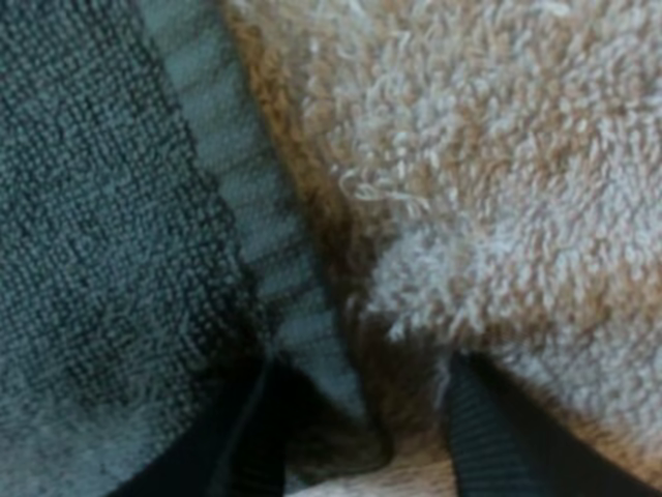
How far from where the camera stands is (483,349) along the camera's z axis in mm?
110

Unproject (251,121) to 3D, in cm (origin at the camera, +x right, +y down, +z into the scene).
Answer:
(-1.5, -2.4, 11.2)

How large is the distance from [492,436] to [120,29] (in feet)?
0.305

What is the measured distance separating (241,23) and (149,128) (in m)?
0.028

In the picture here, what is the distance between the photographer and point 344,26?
0.321 ft

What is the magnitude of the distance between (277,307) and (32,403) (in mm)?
60

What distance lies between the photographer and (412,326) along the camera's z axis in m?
0.111

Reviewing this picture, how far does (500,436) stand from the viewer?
0.291 feet

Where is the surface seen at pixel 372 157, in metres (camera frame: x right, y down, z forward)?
(0.006, -0.016, 0.102)

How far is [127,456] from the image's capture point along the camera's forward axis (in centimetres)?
13.4

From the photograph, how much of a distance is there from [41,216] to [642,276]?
10.9cm

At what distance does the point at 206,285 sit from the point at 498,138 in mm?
60

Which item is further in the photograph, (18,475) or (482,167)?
(18,475)

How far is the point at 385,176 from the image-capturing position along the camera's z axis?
0.103m

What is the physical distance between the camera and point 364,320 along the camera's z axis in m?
0.113

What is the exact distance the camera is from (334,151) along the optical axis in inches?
4.09

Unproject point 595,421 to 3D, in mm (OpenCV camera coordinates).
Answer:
(44, 28, 109)

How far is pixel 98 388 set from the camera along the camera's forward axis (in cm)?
13.3

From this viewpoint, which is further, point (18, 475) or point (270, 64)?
point (18, 475)

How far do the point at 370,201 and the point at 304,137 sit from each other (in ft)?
0.050
